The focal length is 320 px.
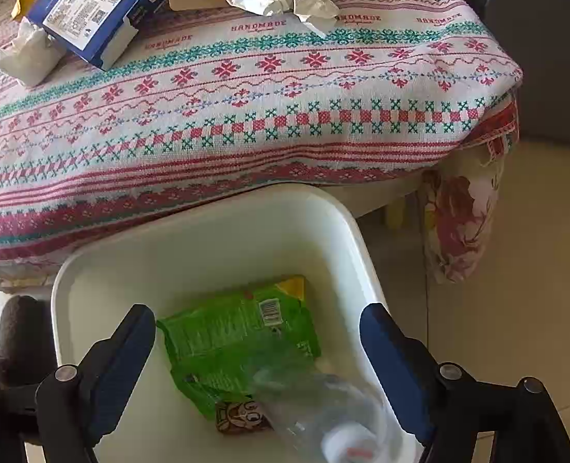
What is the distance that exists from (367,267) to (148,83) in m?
0.184

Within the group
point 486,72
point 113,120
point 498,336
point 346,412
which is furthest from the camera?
point 498,336

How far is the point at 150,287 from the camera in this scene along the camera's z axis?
273 mm

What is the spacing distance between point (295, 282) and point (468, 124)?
262 mm

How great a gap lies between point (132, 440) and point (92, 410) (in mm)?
213

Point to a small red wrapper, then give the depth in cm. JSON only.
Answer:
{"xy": [243, 416], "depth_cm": 33.7}

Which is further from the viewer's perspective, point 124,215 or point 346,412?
point 346,412

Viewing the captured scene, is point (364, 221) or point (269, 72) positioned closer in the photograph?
point (269, 72)

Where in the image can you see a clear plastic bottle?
[324,413]

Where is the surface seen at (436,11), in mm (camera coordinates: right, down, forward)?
(128, -176, 191)

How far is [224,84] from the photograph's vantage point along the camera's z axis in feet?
0.571

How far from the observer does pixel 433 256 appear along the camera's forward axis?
1.149 feet

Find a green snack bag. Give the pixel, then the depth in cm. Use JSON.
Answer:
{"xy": [235, 326], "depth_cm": 35.1}

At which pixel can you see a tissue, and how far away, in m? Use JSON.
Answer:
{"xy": [24, 54], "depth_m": 0.172}

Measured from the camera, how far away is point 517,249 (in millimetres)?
435

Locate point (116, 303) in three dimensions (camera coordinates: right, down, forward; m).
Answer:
(-0.145, 0.064, 0.244)

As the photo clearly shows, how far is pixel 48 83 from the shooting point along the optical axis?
0.668 ft

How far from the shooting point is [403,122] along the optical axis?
0.156 metres

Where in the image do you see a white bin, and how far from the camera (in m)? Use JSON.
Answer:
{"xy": [204, 217], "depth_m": 0.198}

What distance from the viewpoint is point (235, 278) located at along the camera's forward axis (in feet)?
1.003

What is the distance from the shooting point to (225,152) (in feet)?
0.512

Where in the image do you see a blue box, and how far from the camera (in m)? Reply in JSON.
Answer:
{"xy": [92, 11], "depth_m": 0.173}

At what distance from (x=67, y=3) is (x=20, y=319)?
0.489m
